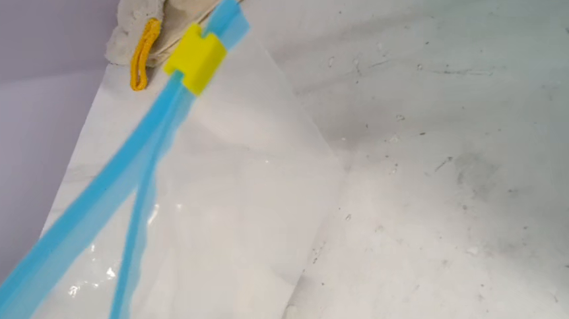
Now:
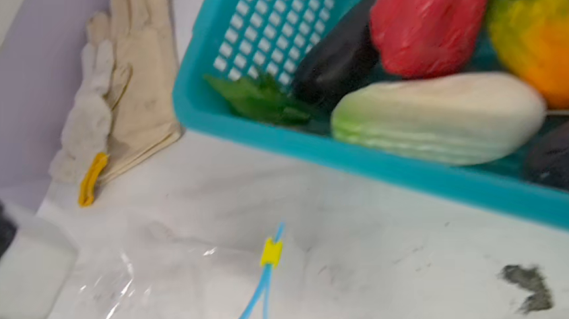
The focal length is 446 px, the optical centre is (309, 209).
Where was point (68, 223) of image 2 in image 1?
[116, 113]
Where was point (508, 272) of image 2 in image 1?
out of view
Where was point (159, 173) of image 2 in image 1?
hidden
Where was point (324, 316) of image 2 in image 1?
[444, 231]
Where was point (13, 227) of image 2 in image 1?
moved
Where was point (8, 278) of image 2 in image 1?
moved
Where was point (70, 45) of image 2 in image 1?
out of view
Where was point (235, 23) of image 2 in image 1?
out of view
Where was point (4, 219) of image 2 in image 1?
moved
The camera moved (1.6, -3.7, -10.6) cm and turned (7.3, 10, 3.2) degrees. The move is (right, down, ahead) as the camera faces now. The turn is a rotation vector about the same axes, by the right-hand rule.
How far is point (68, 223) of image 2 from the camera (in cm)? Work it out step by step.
In image 1: (116, 113)
Lens distortion: small, but non-square pixels can throw off triangulation
Estimated depth: about 49.4 cm
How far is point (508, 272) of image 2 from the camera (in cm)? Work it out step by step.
In image 1: out of view, so can't triangulate
Estimated depth: about 26.8 cm
